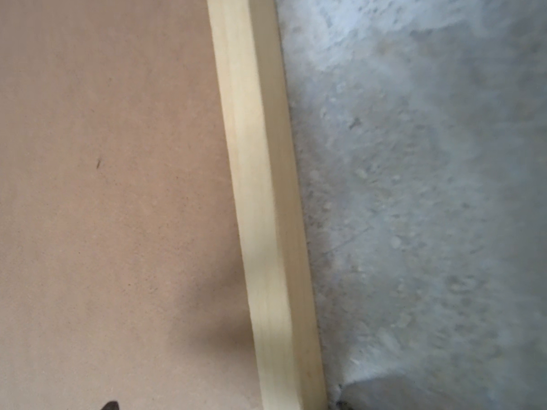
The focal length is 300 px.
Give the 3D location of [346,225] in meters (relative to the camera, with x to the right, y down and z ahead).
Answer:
(0.020, 0.006, 0.093)

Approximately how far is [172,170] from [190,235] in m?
0.024

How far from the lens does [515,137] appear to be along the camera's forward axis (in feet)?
0.245

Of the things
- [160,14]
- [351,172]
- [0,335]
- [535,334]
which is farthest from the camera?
[0,335]

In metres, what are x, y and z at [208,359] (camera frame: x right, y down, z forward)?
(-0.026, 0.057, 0.111)

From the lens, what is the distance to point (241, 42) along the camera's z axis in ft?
0.309

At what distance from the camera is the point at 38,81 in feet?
0.456

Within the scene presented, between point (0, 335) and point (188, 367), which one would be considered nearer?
point (188, 367)

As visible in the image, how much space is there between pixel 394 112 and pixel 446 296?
4.5 cm

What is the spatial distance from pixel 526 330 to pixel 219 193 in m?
0.086

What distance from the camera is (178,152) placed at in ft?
0.364

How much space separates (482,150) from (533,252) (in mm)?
23

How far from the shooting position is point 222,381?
110 mm

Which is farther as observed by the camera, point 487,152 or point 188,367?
point 188,367

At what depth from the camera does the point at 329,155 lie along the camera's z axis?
0.096 m

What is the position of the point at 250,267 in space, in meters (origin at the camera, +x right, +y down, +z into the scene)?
(-0.008, 0.018, 0.092)

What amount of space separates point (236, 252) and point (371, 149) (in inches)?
2.01

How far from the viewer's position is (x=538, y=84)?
73mm

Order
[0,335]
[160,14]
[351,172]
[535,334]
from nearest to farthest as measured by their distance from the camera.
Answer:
[535,334], [351,172], [160,14], [0,335]

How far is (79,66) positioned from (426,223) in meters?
0.144

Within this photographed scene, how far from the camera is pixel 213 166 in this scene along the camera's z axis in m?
0.106

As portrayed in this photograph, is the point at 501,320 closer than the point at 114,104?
Yes

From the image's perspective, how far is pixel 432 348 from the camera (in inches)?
3.14
